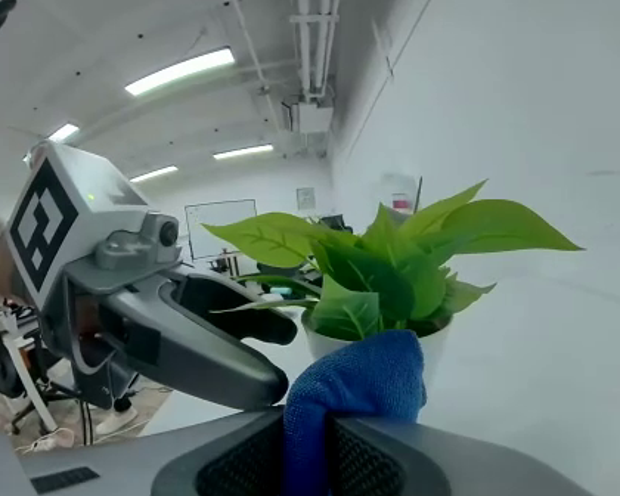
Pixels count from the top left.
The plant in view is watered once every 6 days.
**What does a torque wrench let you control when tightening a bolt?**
It lets you control how much turning force is applied to the bolt.

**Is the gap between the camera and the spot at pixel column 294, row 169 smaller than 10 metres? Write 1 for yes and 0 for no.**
1

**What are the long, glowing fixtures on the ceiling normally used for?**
Lighting the room

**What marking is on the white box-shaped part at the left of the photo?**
It has a black and white square marker pattern, like a fiducial tag.

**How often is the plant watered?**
Once every 6 days

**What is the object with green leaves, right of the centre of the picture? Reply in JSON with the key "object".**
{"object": "potted plant"}

